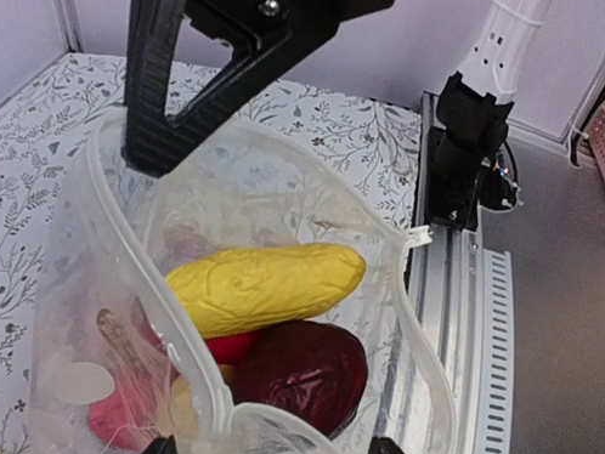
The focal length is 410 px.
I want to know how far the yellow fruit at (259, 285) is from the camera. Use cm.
20 cm
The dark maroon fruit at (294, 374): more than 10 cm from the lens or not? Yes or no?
yes
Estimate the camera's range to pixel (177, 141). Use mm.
119 mm
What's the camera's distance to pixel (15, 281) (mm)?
377 mm
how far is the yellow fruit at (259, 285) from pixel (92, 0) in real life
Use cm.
79 cm
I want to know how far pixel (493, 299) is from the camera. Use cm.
43 cm
